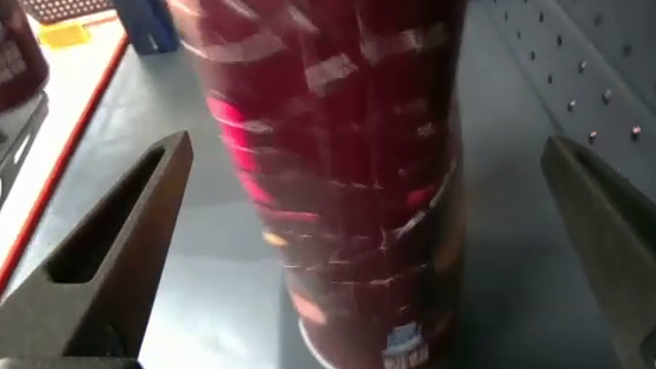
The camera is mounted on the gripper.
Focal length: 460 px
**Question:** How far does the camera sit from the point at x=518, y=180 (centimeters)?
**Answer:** About 25.2 cm.

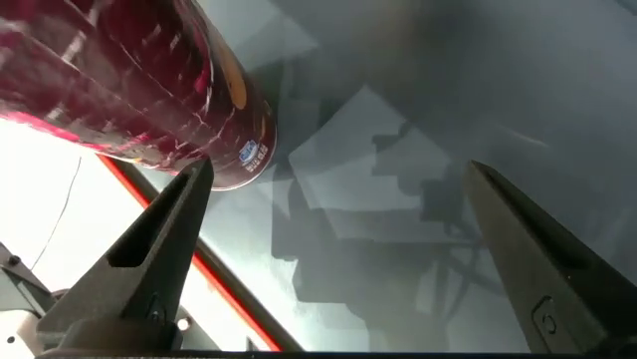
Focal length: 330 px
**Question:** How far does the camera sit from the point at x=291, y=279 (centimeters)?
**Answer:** About 19.5 cm.

